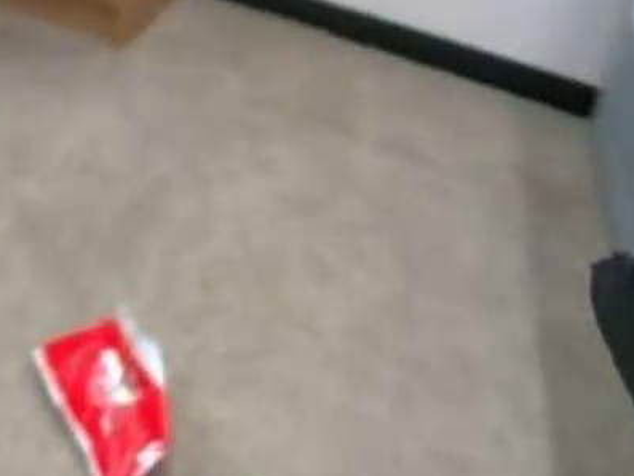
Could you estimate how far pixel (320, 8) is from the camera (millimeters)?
1533mm or so.
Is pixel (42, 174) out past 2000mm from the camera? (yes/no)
No.
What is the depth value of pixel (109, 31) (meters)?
Its depth is about 1.281m.
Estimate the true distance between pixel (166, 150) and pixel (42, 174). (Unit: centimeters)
Straight line: 18.6cm.
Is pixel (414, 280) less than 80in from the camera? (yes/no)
Yes.
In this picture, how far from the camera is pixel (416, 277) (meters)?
0.996m.
